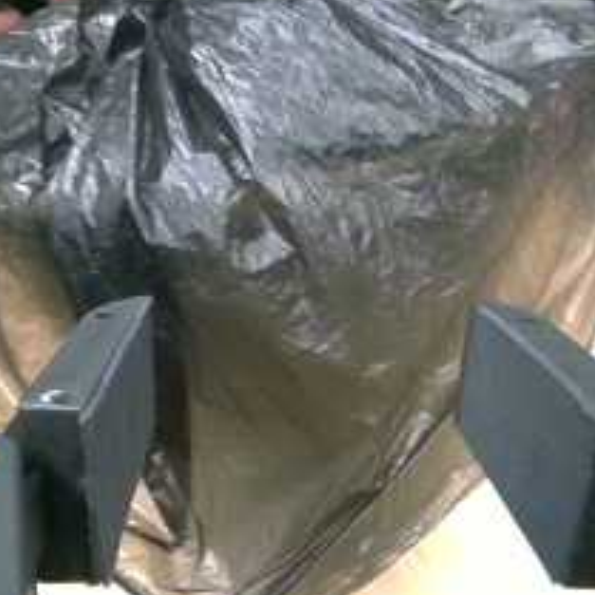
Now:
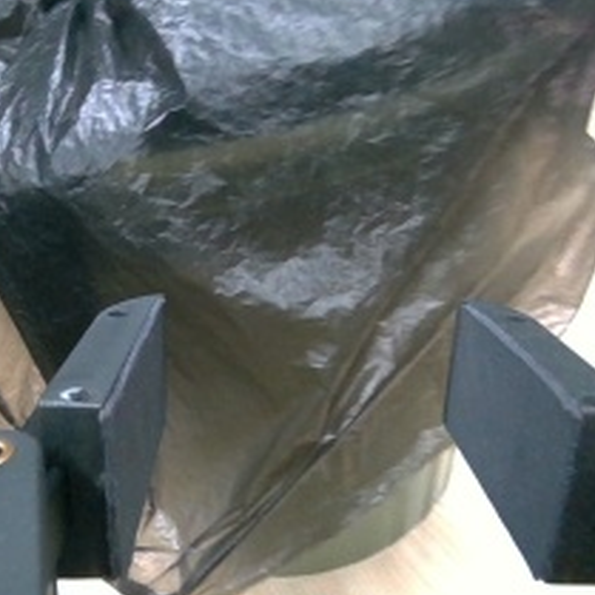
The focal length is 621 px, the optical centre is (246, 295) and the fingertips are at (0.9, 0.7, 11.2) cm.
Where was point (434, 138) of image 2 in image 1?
[472, 210]
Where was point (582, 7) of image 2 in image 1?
out of view
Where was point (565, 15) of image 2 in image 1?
[582, 92]
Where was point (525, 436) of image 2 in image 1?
[542, 439]
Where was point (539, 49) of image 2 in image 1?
[560, 124]
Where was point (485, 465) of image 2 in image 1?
[500, 468]
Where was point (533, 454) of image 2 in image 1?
[551, 456]
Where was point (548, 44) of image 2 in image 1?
[567, 119]
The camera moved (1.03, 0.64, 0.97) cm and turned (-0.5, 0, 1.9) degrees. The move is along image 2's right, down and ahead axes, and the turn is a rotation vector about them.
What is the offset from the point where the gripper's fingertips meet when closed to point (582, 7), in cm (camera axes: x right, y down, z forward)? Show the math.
Match in image 1: out of view, so can't triangulate
Estimated depth ≈ 15.2 cm
Right of the camera ≈ 8.3 cm
Down from the camera ≈ -7.2 cm
Offset = (right, down, depth) − fingertips = (8.3, -7.2, 15.2) − (0.9, 0.7, 11.2) = (7.4, -7.9, 4.0) cm
Would closing now pinch that exact spot? no
